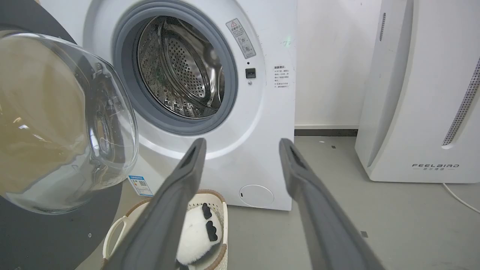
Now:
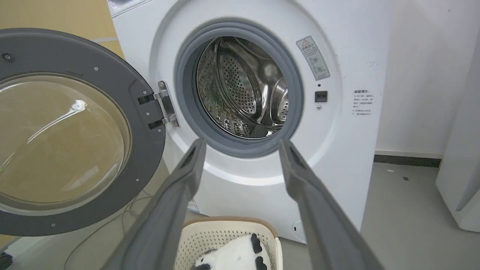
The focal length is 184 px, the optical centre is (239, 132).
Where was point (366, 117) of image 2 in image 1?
[285, 89]
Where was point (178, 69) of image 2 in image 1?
[116, 48]
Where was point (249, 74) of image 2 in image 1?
[196, 58]
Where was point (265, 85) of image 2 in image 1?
[212, 69]
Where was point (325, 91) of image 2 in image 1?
[253, 68]
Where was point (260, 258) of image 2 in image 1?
[210, 222]
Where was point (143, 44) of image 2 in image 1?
[75, 21]
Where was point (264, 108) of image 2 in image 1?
[213, 92]
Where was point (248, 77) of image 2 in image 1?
[195, 61]
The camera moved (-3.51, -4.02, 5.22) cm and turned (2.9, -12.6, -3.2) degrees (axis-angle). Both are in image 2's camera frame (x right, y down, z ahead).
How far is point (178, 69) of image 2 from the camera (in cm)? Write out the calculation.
Same point in image 1: (116, 48)
Lens distortion: small
Without the rotation = (116, 48) rotated by (-2.9, 12.6, 3.2) degrees = (173, 62)
Shift in y = 62 - 69 = -7 px, too small to triangulate
Depth ≈ 47.2 cm
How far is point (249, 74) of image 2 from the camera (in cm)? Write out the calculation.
Same point in image 1: (196, 58)
Lens distortion: small
Without the rotation = (196, 58) rotated by (-2.9, 12.6, 3.2) degrees = (241, 69)
Shift in x = 241 - 249 = -8 px, too small to triangulate
Depth ≈ 78.2 cm
